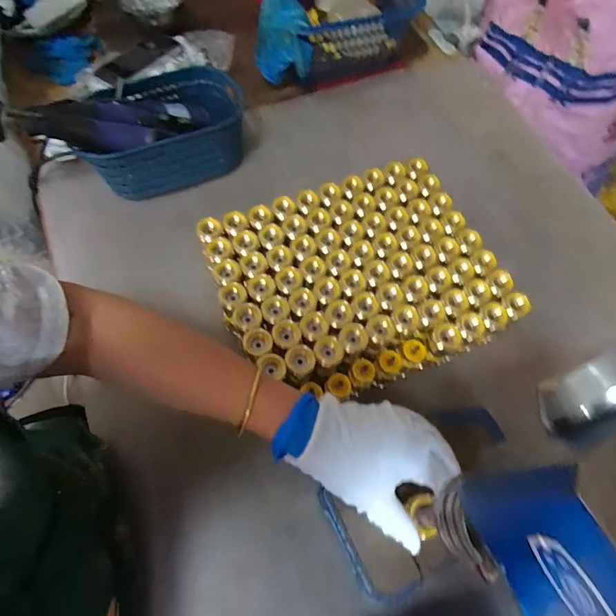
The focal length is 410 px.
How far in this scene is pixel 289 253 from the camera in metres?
0.488

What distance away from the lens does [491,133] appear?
791 mm

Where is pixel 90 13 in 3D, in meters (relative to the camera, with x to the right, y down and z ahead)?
(-0.352, -0.476, 0.666)

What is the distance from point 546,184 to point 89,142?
2.047 ft

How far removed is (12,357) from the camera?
26.9 cm

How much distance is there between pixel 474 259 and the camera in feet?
1.636

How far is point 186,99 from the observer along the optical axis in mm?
638

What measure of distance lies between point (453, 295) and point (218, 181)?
373 millimetres

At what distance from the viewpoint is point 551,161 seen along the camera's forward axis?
22.61 inches

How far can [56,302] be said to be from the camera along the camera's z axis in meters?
0.293

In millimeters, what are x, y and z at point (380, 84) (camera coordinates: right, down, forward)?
(121, -372, 685)

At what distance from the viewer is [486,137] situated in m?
0.796

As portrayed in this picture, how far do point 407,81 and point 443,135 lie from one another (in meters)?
0.131

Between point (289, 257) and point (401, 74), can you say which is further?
point (401, 74)

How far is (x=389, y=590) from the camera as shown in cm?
37.5

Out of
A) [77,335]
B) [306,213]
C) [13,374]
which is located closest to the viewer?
[13,374]

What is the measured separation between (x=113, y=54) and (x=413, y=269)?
64.4cm

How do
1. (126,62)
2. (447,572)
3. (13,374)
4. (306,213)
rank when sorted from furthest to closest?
(126,62)
(306,213)
(447,572)
(13,374)

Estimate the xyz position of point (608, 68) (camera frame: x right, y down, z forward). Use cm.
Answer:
(43.6, -34.8, 59.7)

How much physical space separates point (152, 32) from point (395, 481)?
32.32 inches

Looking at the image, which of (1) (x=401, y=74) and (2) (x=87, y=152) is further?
(1) (x=401, y=74)

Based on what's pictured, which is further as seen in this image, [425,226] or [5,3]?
[5,3]

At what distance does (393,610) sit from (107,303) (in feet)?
1.285
